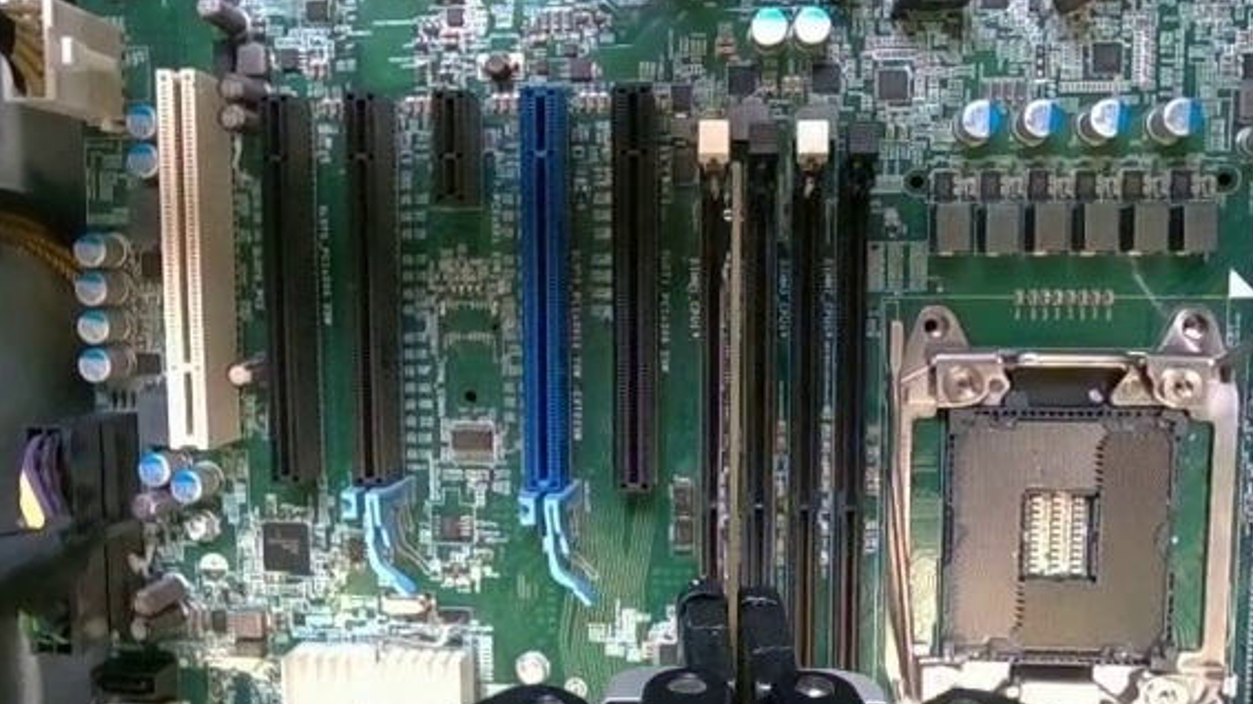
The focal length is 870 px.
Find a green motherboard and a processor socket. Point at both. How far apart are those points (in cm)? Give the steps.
Green motherboard: pixel (466, 291), depth ≈ 20.4 cm
Processor socket: pixel (1057, 534), depth ≈ 19.6 cm
Offset in the image plane ≈ 14.6 cm
Depth offset = 20.4 - 19.6 = 0.8 cm
Total distance = √(offset in the image plane² + depth offset²) = √(14.6² + 0.8²) = 14.6 cm
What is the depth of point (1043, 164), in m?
0.19
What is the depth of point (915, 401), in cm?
19.5
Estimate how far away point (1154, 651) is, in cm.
19.3
